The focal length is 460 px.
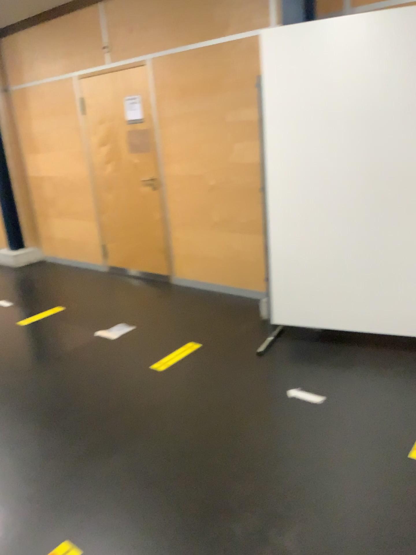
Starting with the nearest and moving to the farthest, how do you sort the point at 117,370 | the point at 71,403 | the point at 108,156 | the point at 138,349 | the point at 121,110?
1. the point at 71,403
2. the point at 117,370
3. the point at 138,349
4. the point at 121,110
5. the point at 108,156

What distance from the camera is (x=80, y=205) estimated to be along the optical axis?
492 centimetres

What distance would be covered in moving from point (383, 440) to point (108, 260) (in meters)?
3.44

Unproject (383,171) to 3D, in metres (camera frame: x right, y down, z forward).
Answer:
(1.00, -0.57, 2.62)

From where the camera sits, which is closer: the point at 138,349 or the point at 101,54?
the point at 138,349

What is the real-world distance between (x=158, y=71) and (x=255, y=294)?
2123 millimetres

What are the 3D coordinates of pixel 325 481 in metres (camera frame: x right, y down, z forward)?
(0.49, 0.87, 1.92)

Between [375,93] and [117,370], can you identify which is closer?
[375,93]

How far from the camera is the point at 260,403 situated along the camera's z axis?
8.22 ft

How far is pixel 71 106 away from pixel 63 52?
525mm

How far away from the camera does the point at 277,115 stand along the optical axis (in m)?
2.69

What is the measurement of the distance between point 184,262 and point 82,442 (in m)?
2.34

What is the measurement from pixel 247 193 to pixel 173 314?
3.85ft

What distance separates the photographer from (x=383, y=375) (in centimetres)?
267

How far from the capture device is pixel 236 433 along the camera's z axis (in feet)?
7.45

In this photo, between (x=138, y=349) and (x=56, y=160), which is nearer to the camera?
(x=138, y=349)

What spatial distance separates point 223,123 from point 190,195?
28.0 inches

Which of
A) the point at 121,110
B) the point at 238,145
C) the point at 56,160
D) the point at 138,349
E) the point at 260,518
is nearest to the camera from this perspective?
the point at 260,518

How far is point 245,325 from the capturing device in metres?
3.49

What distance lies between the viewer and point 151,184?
14.3ft

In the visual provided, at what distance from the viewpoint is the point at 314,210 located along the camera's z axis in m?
2.80

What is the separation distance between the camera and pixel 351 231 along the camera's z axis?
2781mm

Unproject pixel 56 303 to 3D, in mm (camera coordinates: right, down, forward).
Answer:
(-1389, 296, 4270)
